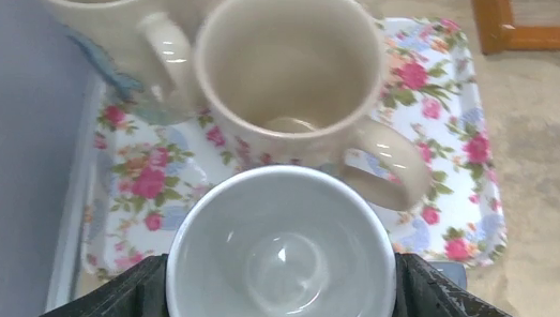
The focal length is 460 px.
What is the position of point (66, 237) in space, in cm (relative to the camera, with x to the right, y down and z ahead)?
(-16.6, 6.2, 36.7)

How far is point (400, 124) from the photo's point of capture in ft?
1.20

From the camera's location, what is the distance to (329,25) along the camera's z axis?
259mm

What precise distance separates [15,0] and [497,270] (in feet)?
1.29

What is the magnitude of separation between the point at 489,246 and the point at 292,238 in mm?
225

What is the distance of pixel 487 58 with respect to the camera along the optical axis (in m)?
0.39

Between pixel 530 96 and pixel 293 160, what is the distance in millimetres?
254

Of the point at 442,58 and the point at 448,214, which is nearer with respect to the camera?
the point at 448,214

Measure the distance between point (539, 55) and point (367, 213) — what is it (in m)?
0.35

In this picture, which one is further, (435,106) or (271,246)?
(435,106)

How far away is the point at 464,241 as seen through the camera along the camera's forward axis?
326 mm

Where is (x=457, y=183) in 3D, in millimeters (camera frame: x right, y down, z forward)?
(136, 19, 344)

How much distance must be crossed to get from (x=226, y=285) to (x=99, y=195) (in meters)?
0.23

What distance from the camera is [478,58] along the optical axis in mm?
392

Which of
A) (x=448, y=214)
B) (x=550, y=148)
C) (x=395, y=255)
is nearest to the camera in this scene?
(x=395, y=255)

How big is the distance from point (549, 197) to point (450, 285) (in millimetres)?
286

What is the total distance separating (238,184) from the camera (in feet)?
0.45

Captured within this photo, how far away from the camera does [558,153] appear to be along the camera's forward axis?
355 mm

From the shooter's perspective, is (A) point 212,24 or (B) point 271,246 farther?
(A) point 212,24

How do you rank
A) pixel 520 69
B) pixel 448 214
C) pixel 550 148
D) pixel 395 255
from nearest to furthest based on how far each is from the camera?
1. pixel 395 255
2. pixel 448 214
3. pixel 550 148
4. pixel 520 69

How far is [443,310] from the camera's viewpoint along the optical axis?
9.2 centimetres

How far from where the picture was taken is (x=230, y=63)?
26.3 cm

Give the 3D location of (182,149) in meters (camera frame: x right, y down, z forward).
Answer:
(-0.074, -0.006, 0.359)
